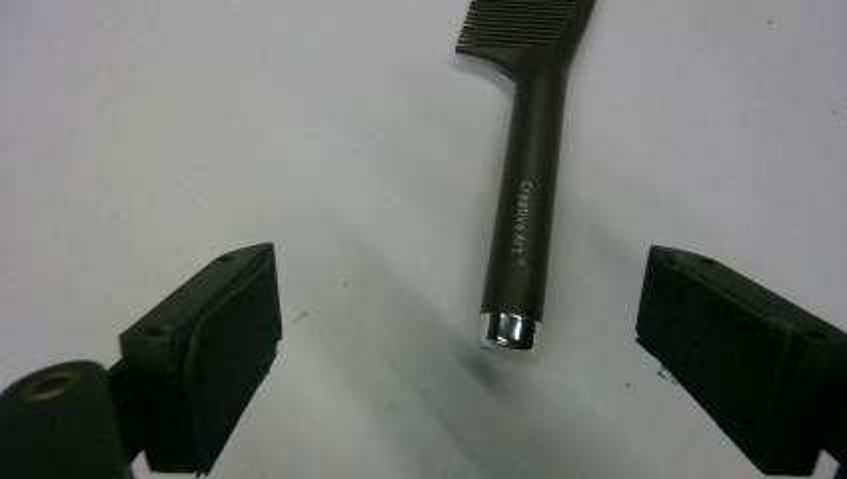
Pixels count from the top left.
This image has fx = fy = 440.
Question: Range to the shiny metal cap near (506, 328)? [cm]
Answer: 12.5

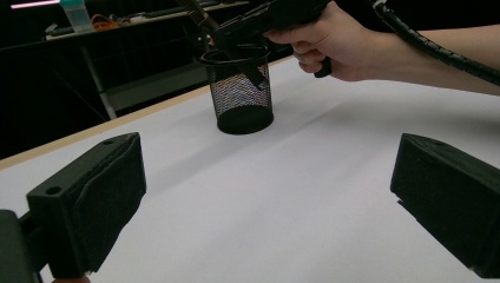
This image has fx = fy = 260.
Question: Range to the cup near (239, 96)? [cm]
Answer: 32.3

